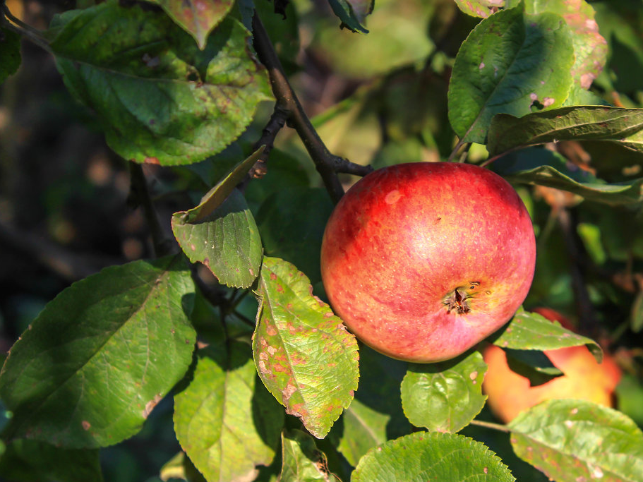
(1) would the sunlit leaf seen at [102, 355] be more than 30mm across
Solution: Yes
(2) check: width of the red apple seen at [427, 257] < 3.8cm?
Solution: No
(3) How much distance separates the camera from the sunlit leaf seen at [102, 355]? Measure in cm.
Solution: Roughly 32.2cm
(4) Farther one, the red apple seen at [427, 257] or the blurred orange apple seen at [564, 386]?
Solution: The blurred orange apple
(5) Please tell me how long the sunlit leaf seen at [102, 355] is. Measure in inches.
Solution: Roughly 3.2in
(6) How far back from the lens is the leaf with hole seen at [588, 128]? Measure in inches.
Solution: Roughly 12.1in
